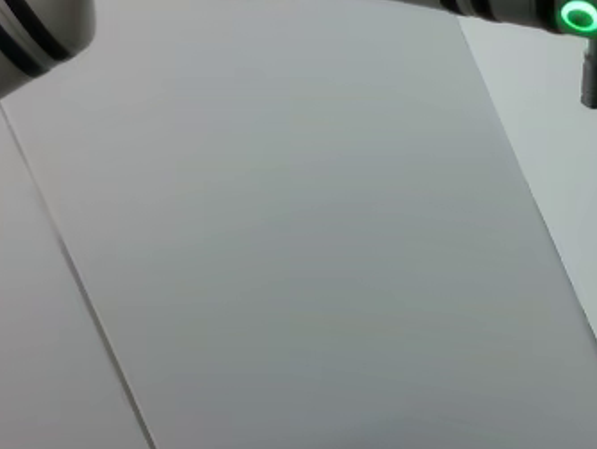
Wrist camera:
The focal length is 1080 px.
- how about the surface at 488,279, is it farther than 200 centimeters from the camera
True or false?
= False
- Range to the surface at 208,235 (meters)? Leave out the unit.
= 0.838
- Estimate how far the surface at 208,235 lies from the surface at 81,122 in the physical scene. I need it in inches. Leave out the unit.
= 4.8
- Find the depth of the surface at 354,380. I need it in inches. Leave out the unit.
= 33.6
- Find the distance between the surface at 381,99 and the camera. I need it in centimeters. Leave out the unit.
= 91.6
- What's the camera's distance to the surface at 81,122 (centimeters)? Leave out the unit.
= 82.4
